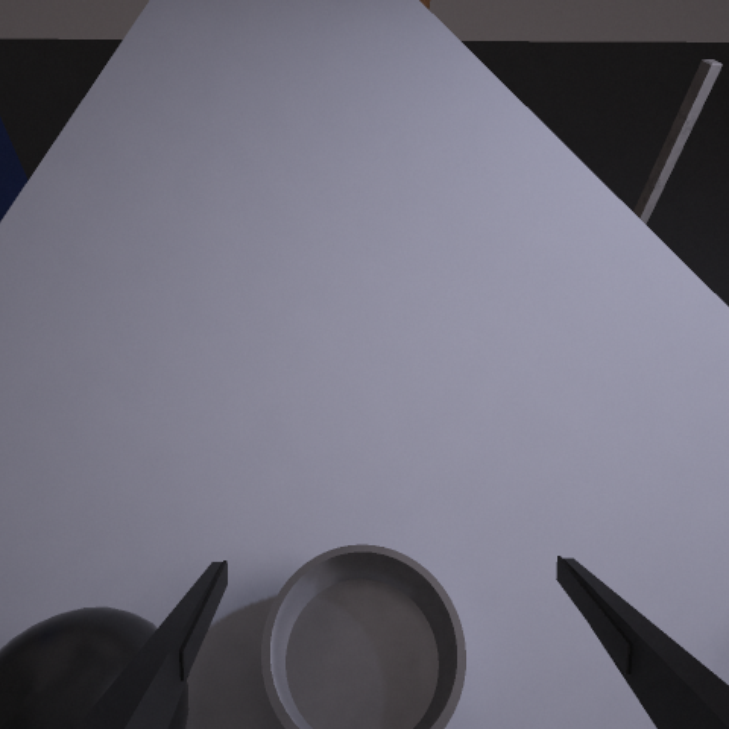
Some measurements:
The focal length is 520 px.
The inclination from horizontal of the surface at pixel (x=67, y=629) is 37 degrees.
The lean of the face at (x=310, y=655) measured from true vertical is 90 degrees.
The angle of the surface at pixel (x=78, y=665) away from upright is 67 degrees.
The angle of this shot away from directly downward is 45 degrees.
